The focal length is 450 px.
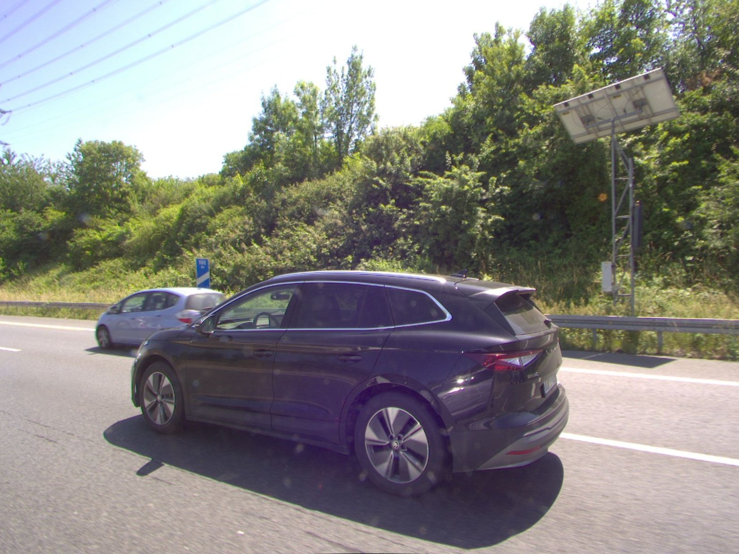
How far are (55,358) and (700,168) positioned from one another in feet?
64.1

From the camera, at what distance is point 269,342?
384cm

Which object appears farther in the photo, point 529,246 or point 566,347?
point 529,246

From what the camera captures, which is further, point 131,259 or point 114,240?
point 114,240

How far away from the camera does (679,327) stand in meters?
10.1

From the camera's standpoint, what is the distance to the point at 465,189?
55.2 feet

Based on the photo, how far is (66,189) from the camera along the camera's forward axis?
4361 centimetres

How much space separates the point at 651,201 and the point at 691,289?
364 centimetres

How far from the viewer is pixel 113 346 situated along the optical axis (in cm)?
1099

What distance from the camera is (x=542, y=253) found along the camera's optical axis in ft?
54.6

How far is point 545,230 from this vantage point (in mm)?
17728

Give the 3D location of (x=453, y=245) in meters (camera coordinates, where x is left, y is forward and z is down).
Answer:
(-3.27, 17.59, -1.18)

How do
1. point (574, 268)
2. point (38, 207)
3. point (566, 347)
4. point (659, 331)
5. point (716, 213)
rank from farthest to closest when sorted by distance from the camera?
1. point (38, 207)
2. point (574, 268)
3. point (716, 213)
4. point (659, 331)
5. point (566, 347)

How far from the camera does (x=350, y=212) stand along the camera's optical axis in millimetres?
20887

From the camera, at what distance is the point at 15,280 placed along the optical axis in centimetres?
3737

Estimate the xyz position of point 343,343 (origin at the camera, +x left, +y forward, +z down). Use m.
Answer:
(0.19, 3.42, 0.49)

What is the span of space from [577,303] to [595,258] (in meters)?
2.98

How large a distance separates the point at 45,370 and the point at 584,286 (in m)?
14.3

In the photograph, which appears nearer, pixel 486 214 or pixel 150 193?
pixel 486 214

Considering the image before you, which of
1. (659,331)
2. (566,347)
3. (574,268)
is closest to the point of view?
(566,347)

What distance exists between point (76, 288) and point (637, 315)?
3130 cm

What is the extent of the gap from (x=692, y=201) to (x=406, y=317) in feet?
50.7

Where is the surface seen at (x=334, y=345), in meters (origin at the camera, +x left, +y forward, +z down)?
(0.28, 3.55, 0.51)
